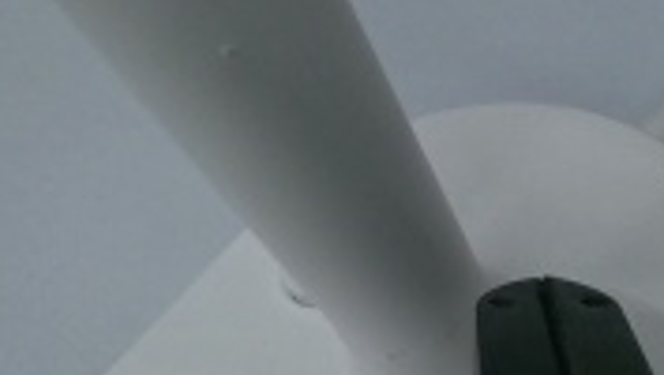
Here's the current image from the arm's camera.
The point at x=28, y=271 lies at roughly nine inches from the camera.
The camera sees the point at x=245, y=106 at a depth of three inches.
Measured from the camera, the farther of the point at x=95, y=294 and the point at x=429, y=301 is the point at x=95, y=294.
